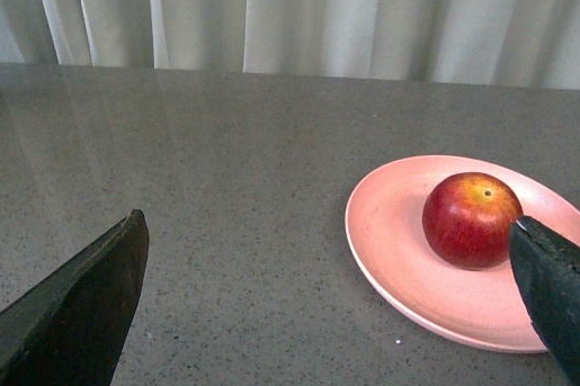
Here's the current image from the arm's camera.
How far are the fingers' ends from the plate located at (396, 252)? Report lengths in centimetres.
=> 32.7 cm
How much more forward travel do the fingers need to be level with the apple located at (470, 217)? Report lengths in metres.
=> 0.197 m
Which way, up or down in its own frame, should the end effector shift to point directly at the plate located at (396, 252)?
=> Down
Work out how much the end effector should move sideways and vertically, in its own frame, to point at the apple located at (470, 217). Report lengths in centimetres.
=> Right by 14.0 cm; down by 16.5 cm
